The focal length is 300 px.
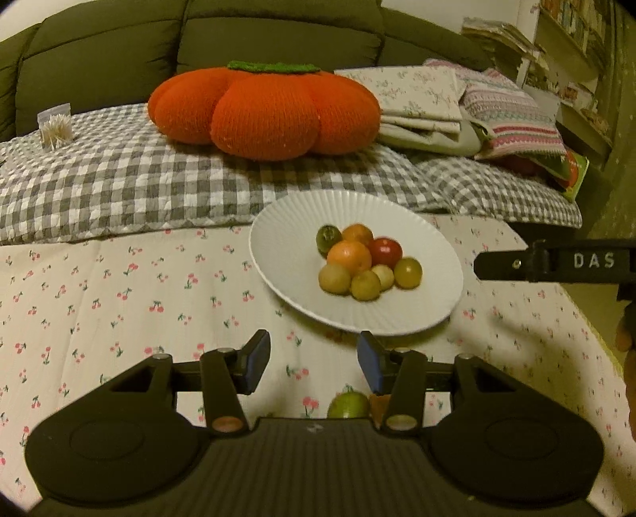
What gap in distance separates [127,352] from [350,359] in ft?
0.601

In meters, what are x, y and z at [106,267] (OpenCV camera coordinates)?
(-0.220, 0.000, 0.259)

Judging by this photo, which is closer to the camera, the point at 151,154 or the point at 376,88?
the point at 151,154

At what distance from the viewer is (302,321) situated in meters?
0.250

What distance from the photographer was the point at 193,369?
0.310 feet

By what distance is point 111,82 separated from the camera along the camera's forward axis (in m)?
0.539

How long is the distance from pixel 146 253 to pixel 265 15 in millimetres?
755

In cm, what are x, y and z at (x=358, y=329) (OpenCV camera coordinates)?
(3.1, 4.4, 20.4)

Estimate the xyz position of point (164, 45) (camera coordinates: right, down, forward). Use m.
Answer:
(-0.408, -0.604, 0.559)

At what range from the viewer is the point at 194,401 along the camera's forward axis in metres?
0.183

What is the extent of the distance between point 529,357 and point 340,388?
0.214 metres

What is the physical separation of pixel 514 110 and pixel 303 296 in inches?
27.24

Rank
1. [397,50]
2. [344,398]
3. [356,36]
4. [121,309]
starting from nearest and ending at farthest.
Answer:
[344,398] < [121,309] < [356,36] < [397,50]

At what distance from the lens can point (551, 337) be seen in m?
0.268

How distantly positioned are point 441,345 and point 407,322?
0.189 ft

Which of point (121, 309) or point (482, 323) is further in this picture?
point (482, 323)

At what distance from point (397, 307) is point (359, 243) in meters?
0.070

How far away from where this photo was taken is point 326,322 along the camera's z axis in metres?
0.205

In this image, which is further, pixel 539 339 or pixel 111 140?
pixel 111 140

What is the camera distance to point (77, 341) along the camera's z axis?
19.1 cm

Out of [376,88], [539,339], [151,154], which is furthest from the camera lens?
[376,88]

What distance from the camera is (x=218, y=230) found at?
325 mm

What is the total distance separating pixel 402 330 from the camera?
20.8 centimetres
